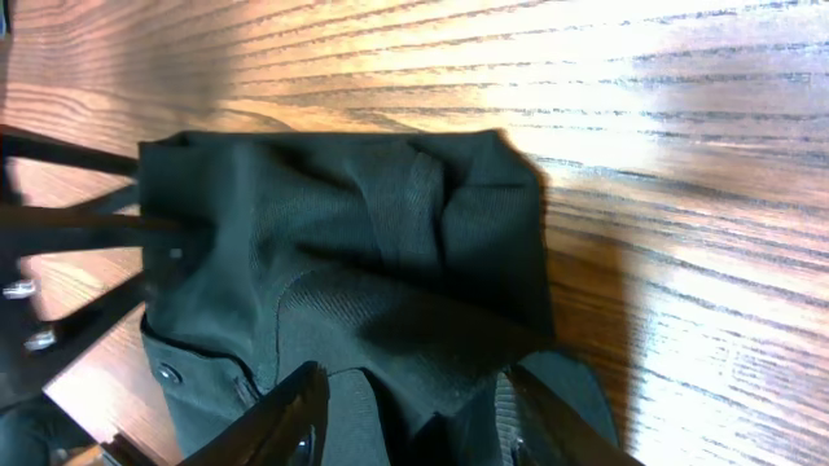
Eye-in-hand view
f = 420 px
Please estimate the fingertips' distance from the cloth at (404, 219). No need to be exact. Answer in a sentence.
The gap from the gripper tips to the cloth at (404, 219) is around 0.06 meters.
